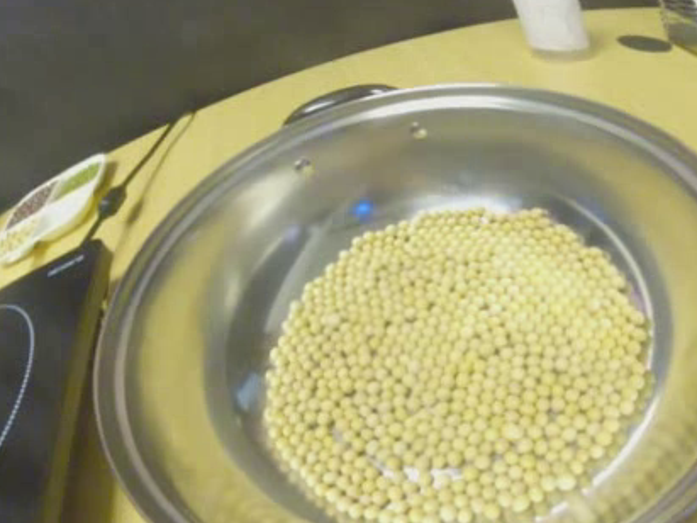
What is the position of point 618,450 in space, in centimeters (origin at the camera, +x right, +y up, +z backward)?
(10.8, -7.4, -18.3)

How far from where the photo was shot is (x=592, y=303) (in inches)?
9.29

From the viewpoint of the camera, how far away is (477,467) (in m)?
0.199

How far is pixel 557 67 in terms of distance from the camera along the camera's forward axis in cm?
46.0

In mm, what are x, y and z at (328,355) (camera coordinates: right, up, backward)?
(-10, -52, -263)

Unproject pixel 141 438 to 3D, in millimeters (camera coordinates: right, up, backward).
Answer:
(-85, -79, -199)

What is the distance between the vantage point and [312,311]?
28.3 centimetres

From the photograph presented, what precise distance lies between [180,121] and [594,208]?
0.531 metres

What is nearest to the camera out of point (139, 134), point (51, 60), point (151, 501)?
point (151, 501)

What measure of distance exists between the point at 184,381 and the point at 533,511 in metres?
0.167

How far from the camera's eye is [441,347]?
24.8 cm

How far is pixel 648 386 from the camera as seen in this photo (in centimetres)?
19.6

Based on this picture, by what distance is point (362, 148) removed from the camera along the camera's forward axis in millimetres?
295

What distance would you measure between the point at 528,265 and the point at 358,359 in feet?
0.327

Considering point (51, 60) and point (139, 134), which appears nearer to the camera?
point (51, 60)

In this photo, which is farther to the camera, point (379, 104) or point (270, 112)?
point (270, 112)

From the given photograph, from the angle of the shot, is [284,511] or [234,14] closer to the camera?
[284,511]

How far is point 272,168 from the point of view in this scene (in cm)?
29.0

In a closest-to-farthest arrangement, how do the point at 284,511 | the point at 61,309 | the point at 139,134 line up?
the point at 284,511 < the point at 61,309 < the point at 139,134

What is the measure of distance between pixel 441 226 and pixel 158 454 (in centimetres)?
19.4

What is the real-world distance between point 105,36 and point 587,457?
0.639 m

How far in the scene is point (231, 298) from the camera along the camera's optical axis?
0.281m

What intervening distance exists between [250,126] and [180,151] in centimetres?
8.5
